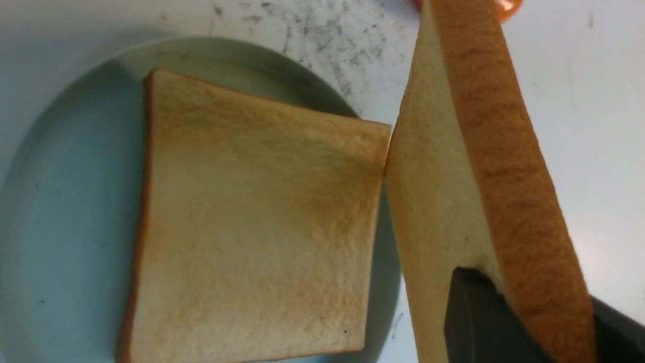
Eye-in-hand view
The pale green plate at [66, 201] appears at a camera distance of 16 centimetres.
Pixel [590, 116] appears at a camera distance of 54 centimetres.
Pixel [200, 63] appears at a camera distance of 20 centimetres.
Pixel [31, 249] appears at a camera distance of 16 centimetres.
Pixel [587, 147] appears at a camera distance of 54 centimetres.
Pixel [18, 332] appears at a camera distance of 15 centimetres.
